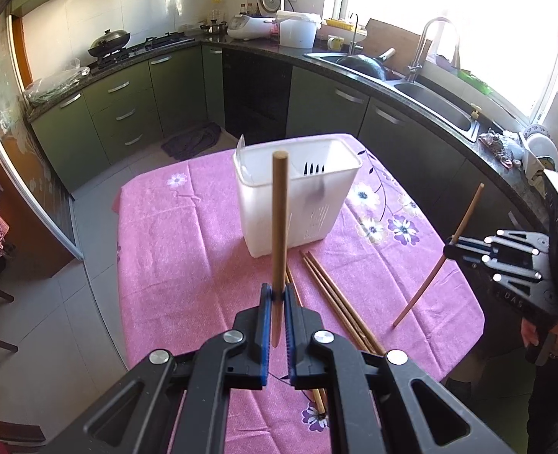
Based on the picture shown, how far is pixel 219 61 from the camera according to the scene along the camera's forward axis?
3.967 feet

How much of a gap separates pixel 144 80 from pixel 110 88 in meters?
0.239

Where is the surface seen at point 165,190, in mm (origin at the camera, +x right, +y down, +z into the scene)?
(-223, -74, 425)

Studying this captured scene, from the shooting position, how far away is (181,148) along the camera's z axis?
64.15 inches

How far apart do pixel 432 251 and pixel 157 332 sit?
0.493m

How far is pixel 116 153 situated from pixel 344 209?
168.2cm

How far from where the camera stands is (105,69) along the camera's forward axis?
36.26 inches

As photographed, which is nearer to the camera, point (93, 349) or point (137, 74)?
point (93, 349)

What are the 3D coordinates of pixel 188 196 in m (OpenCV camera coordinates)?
(-0.170, -0.057, 0.418)

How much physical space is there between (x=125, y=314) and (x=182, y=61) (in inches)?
64.98

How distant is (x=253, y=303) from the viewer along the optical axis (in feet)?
1.024

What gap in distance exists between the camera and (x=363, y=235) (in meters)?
0.396

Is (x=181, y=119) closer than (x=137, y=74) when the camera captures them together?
No

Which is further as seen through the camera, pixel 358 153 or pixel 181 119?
pixel 181 119

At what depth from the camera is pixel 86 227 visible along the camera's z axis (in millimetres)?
1164

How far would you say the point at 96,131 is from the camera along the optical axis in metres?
1.123

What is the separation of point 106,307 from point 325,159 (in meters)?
1.220

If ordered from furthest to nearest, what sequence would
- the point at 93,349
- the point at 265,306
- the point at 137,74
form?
1. the point at 137,74
2. the point at 93,349
3. the point at 265,306

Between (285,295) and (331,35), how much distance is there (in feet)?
4.882

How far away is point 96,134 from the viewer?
1.133 m

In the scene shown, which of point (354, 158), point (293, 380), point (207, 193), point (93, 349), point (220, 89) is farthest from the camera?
point (220, 89)

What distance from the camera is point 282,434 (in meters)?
0.207

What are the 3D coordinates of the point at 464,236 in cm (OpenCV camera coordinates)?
(69.6, 3.1, 68.4)
